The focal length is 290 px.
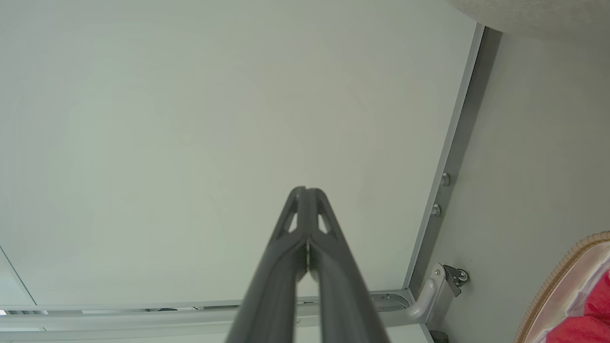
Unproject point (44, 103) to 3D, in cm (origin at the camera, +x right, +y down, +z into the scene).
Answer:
(-54.3, -14.3, 56.6)

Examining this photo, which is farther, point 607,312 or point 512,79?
point 512,79

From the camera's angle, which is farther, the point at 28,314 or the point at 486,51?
the point at 28,314

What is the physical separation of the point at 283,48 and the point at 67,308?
1005 mm

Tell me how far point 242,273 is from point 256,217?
0.210m

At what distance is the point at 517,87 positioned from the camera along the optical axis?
584 mm

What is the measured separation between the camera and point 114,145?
0.624 metres

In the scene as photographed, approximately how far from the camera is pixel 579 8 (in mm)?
184

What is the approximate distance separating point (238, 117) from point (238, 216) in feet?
0.873

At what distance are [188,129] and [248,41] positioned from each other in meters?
0.230

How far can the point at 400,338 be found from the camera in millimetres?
770

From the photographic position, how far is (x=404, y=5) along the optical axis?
1.836 feet

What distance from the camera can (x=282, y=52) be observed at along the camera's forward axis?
578mm

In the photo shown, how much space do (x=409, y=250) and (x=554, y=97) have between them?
0.536m

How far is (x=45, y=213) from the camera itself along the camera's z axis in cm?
68.5

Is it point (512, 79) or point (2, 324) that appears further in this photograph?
point (2, 324)

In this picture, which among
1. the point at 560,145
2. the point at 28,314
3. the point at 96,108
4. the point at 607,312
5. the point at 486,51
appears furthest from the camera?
the point at 28,314

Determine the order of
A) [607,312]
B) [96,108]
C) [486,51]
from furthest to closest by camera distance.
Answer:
[486,51] > [96,108] > [607,312]

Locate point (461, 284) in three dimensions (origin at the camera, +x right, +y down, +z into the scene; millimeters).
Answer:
(394, 285, 723)

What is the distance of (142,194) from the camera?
68.7cm

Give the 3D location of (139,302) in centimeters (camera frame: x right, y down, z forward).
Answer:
(-51.1, 40.8, 86.1)

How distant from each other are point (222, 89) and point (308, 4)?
0.237 m

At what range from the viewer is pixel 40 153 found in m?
0.613
